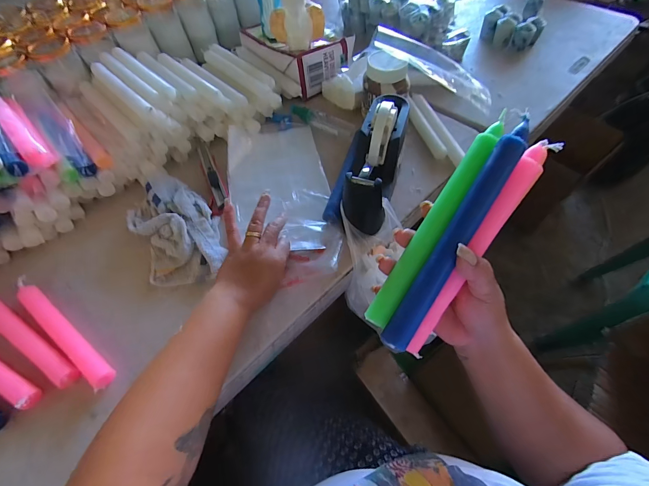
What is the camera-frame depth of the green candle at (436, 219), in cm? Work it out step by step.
Edge pixels: (500, 120), (372, 325)
Real size across the view ≈ 21.1 cm
Size in the image = √((500 − 372)² + (325 − 120)²) = 242 px
Focal length ≈ 310 px
Depth = focal length × real size / size in the image = 310 × 21.1 / 242 = 27.0 cm
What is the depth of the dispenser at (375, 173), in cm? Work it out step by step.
Edge pixels: (391, 94), (357, 230)
Real size across the view ≈ 19.6 cm
Size in the image = √((391 − 357)² + (230 − 94)²) = 140 px
Depth = focal length × real size / size in the image = 310 × 19.6 / 140 = 43.4 cm
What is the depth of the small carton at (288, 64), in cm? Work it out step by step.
Edge pixels: (236, 49), (348, 62)
Real size across the view ≈ 23.7 cm
Size in the image = √((348 − 236)² + (62 − 49)²) = 113 px
Depth = focal length × real size / size in the image = 310 × 23.7 / 113 = 65.0 cm
